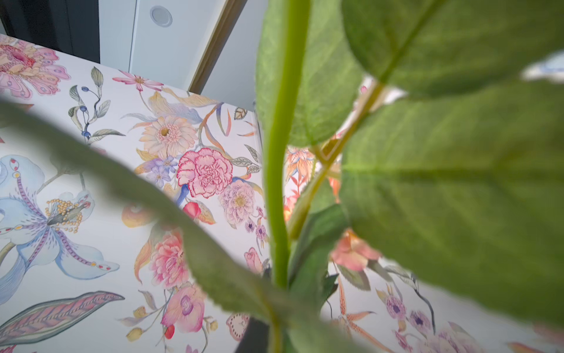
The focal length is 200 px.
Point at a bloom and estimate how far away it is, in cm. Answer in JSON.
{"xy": [204, 168], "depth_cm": 57.2}
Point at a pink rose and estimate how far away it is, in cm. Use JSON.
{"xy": [251, 256], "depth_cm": 56.2}
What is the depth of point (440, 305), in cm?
33.2
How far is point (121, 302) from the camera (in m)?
0.38
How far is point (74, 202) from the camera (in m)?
0.39
